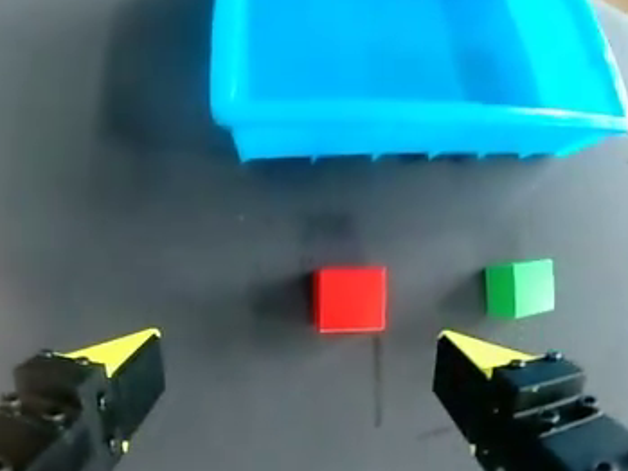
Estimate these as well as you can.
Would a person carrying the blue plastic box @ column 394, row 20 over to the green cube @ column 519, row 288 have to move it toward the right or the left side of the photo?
Right.
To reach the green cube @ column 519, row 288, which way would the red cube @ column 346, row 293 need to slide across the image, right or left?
Right.
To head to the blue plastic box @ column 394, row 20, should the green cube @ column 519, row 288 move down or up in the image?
Up.
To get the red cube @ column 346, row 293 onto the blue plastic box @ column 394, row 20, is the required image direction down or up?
Up.
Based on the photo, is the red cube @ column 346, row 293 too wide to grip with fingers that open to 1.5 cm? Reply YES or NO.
YES.
